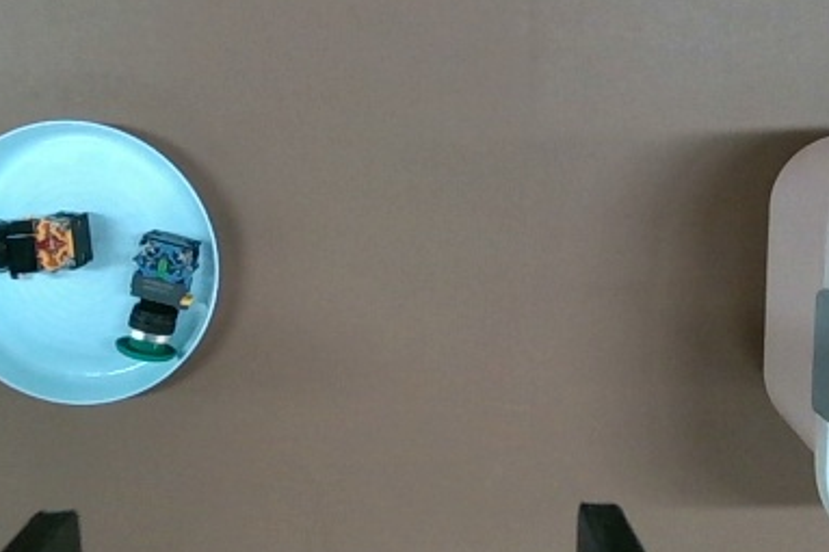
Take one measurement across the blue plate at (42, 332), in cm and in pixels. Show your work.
Real span ≈ 18.3 cm
Edge pixels: (73, 122), (73, 403)
Span in the image = 403 - 122 = 281 px
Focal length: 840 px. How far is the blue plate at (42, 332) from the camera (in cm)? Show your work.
Distance = focal length * real span / span in the image = 840 * 18.3 / 281 = 54.7 cm
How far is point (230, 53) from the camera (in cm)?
52.9
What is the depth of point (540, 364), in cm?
55.6
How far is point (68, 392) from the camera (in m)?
0.55
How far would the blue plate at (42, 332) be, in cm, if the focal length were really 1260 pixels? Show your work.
Distance = focal length * real span / span in the image = 1260 * 18.3 / 281 = 82.1 cm
